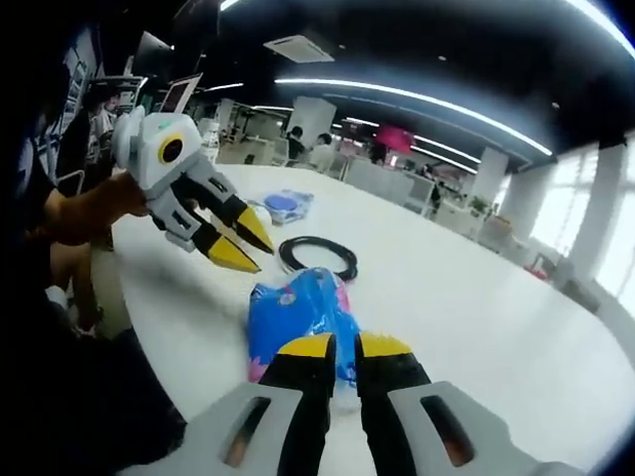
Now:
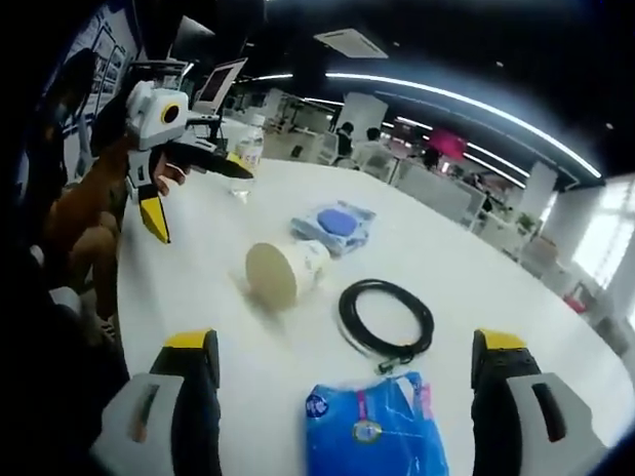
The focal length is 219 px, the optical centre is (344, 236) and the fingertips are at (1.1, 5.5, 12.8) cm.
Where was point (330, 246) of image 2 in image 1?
[273, 217]
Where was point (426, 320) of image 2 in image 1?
[350, 259]
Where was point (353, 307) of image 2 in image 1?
[290, 252]
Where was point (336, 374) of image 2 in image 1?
[272, 281]
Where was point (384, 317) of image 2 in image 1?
[316, 258]
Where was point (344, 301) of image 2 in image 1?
[283, 248]
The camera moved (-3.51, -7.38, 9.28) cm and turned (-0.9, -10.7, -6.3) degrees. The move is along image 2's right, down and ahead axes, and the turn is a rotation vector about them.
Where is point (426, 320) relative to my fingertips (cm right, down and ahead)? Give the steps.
In image 1: (350, 259)
Lens distortion: too large to triangulate
Depth by eye ≈ 26.5 cm
Right of the camera ≈ 11.0 cm
Down from the camera ≈ 11.4 cm
Offset = (right, down, depth) - fingertips = (11.0, 11.4, 26.5) - (1.1, 5.5, 12.8) = (9.9, 5.9, 13.7) cm
Between the fingers? no
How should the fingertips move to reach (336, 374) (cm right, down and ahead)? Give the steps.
In image 1: (272, 281)
Lens distortion: too large to triangulate
Depth by eye ≈ 17.6 cm
Right of the camera ≈ -0.7 cm
Down from the camera ≈ 13.1 cm
Offset = (right, down, depth) - fingertips = (-0.7, 13.1, 17.6) - (1.1, 5.5, 12.8) = (-1.8, 7.6, 4.8) cm
Between the fingers? no
